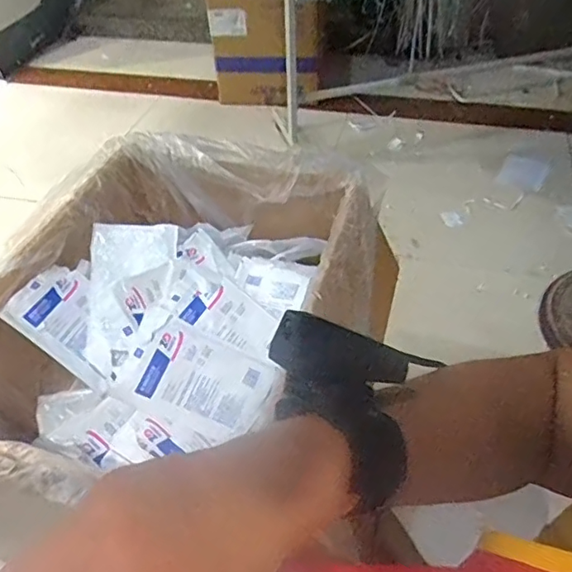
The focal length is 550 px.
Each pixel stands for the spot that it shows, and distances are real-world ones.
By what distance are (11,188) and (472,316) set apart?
71.54 inches

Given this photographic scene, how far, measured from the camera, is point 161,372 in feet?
2.38

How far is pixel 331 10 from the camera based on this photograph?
2.51 m

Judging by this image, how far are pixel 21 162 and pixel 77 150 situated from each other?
215mm

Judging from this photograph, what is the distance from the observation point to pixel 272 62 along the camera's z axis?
196.3 cm

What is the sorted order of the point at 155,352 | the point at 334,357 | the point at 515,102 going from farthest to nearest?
the point at 515,102 → the point at 155,352 → the point at 334,357

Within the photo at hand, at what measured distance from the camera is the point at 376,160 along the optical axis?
2116 mm

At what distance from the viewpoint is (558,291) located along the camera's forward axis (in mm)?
1401

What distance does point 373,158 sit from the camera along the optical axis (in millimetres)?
2117

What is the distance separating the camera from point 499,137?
201.1cm

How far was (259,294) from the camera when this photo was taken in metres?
0.89

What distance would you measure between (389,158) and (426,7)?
950mm

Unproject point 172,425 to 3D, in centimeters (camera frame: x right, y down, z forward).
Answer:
(-15.1, 18.5, 72.9)

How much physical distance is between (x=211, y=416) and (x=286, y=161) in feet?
1.37

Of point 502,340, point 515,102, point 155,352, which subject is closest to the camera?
point 155,352

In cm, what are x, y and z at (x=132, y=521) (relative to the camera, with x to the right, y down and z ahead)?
(-5.9, 9.0, 21.0)

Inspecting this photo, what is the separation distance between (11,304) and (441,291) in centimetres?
112.1

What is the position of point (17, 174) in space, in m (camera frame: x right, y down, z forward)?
(-1.073, -0.445, 2.200)

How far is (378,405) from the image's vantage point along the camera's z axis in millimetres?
293

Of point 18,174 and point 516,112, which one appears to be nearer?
point 18,174

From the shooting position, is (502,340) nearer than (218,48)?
Yes

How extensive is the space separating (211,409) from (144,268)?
0.24m

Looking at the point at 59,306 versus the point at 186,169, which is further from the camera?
the point at 186,169
